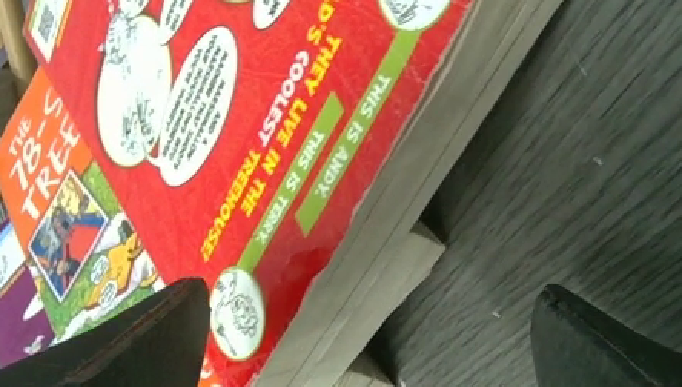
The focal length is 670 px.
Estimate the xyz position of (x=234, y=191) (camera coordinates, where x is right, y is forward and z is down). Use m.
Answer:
(-0.027, 0.170, 0.000)

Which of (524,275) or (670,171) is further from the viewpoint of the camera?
(524,275)

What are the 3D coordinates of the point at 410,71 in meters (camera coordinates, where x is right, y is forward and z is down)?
(0.014, 0.129, -0.023)

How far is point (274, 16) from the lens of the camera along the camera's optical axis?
161mm

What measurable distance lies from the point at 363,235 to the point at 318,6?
0.052 m

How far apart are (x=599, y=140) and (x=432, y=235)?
58 millimetres

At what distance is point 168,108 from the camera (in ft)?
0.643

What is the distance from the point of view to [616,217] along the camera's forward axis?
13.8cm

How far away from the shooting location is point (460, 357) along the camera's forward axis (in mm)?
195

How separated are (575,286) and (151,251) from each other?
0.120 metres

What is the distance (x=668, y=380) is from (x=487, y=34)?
0.069m

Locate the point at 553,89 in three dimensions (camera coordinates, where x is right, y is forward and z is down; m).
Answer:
(0.047, 0.144, -0.023)

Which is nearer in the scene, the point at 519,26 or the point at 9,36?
the point at 519,26

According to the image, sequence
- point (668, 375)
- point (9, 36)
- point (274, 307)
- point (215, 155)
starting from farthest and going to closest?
point (9, 36), point (215, 155), point (274, 307), point (668, 375)

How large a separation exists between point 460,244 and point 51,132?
0.606 ft

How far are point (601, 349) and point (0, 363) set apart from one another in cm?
28.3

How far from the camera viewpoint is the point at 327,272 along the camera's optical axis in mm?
147

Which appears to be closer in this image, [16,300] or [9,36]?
[16,300]

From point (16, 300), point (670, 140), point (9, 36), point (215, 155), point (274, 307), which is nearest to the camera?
point (670, 140)

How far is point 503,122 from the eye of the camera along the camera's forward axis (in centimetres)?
15.8

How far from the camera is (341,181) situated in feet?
0.466

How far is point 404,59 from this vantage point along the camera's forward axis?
0.130 metres

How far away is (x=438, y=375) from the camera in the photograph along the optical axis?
0.206 metres
